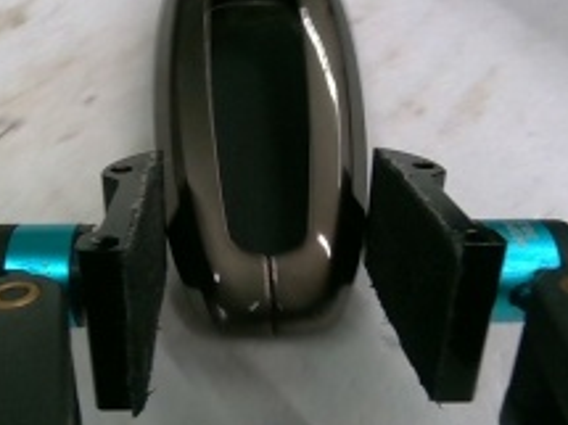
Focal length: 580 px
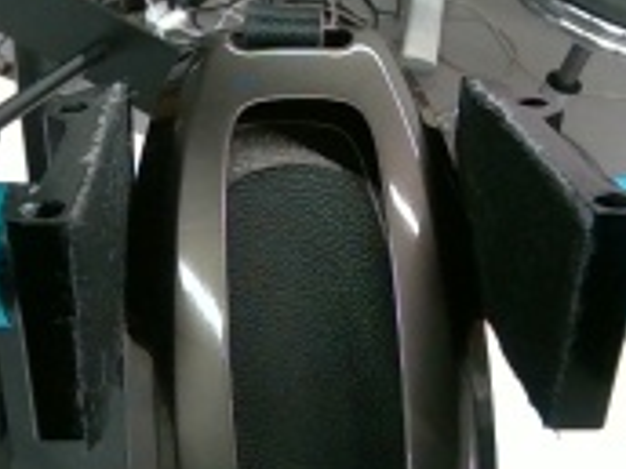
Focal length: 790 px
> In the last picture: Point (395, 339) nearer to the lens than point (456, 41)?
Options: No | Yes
Yes
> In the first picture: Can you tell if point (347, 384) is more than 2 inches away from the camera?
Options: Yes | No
Yes
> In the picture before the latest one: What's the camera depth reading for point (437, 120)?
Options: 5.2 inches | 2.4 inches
5.2 inches
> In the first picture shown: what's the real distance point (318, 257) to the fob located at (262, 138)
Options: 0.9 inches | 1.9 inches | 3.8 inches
0.9 inches
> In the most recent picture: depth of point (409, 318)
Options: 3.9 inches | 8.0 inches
3.9 inches
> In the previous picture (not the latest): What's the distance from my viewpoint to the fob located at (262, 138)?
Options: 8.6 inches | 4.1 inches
4.1 inches
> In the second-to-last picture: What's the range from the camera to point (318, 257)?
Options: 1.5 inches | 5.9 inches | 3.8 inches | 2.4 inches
3.8 inches
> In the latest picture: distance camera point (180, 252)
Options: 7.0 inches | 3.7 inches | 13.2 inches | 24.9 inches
3.7 inches
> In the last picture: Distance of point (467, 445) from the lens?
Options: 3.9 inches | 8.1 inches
3.9 inches
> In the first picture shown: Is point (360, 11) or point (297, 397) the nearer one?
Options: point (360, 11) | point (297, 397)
point (297, 397)
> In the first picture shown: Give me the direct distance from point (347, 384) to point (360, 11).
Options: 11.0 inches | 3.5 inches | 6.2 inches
3.5 inches
